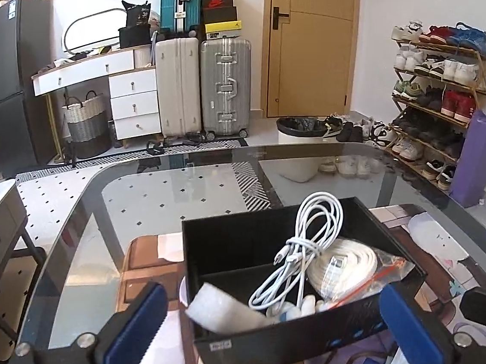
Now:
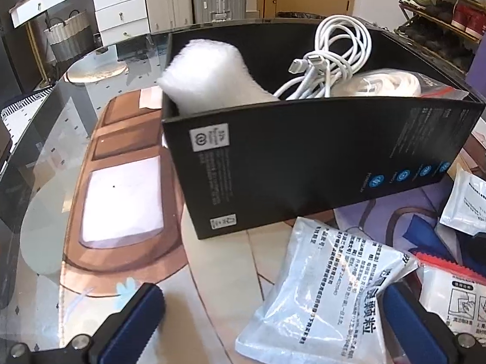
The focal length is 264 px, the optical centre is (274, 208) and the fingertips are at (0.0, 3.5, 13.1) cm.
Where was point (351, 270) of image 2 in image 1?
out of view
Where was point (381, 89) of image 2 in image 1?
[346, 265]
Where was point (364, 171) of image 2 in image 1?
[324, 340]
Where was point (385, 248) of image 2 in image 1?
out of view
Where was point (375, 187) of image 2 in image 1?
[335, 345]
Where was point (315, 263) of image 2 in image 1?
out of view
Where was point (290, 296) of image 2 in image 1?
out of view
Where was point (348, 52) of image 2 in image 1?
[322, 229]
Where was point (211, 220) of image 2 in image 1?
out of view
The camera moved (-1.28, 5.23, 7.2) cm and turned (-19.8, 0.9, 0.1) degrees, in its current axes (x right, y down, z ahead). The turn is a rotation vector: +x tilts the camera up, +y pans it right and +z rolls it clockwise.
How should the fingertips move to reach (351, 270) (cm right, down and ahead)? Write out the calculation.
In image 1: out of view, so can't triangulate
Depth by eye ≈ 11.2 cm
Right of the camera ≈ 3.4 cm
Down from the camera ≈ 2.8 cm
From the fingertips = (right, down, depth) - fingertips = (3.4, 2.8, 11.2) - (0.0, 3.5, 13.1) = (3.4, -0.7, -1.9) cm
Between the fingers? maybe
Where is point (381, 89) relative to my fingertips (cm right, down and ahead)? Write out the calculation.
In image 1: (346, 265)
Lens distortion: too large to triangulate
Depth by eye ≈ 15.2 cm
Right of the camera ≈ 7.0 cm
Down from the camera ≈ -7.9 cm
From the fingertips = (right, down, depth) - fingertips = (7.0, -7.9, 15.2) - (0.0, 3.5, 13.1) = (7.0, -11.4, 2.1) cm
Between the fingers? no
